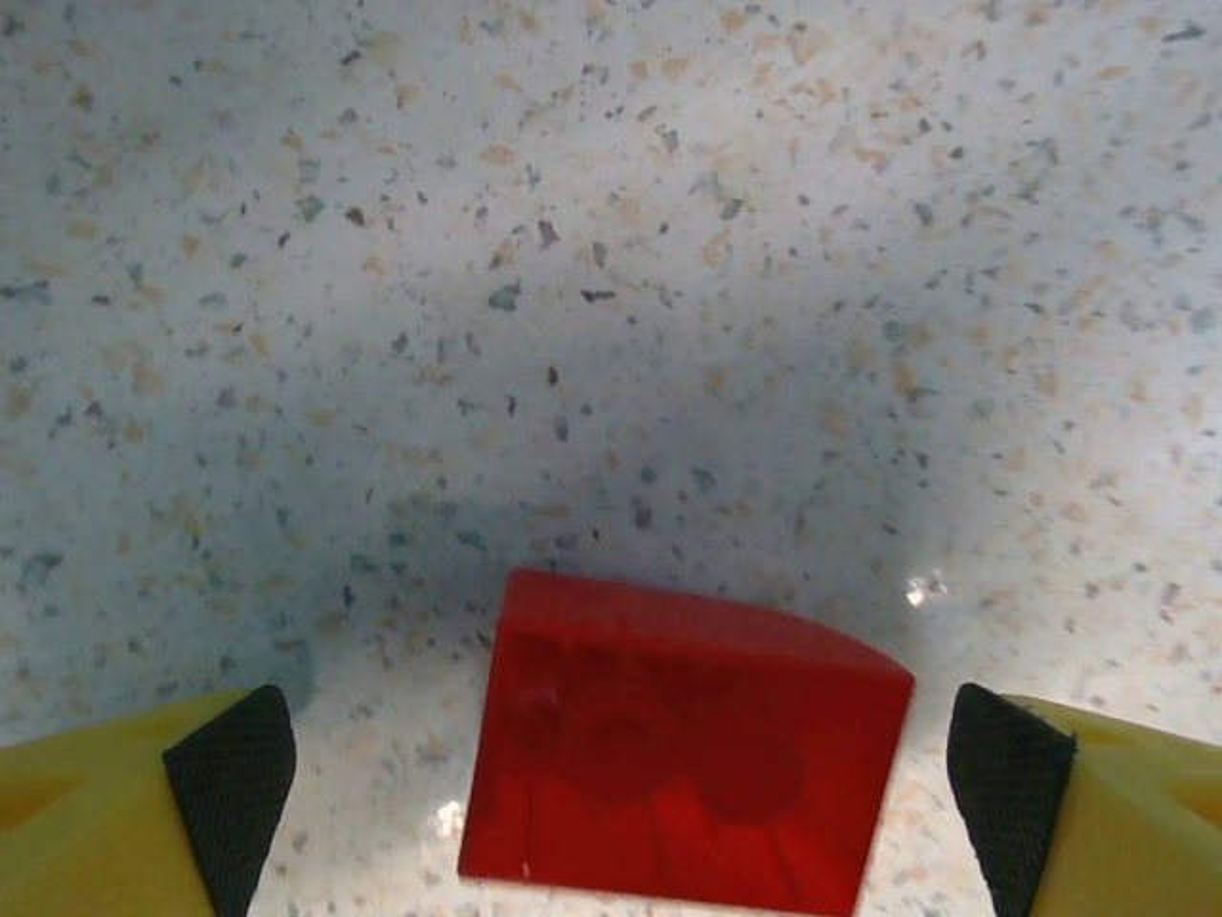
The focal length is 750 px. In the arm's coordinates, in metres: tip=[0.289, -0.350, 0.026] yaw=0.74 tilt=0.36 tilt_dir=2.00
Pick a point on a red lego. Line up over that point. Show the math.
Red lego: pixel (684, 746)
Going straight down, the gripper lands at: (621, 730)
Gap right in the picture ~ 0.006 m
Gap up in the picture ~ 0.003 m
Picture right, in the arm's axes = (cos(yaw), sin(yaw)) = (cos(0.74), sin(0.74)) = (0.738, 0.674)
Picture up, in the arm's axes = (-sin(yaw), cos(yaw)) = (-0.674, 0.738)
Move = gap right * picture right + gap up * picture up = 0.006 * (0.738, 0.674) + 0.003 * (-0.674, 0.738) = (0.002, 0.006) m
New position = tip + move = (0.289, -0.350) + (0.002, 0.006) = (0.291, -0.344) m
Length of the move = sqrt(0.002**2 + 0.006**2) = 0.006 m
Lined up already (within 0.02 m)? 0.006 < 0.02, so yes
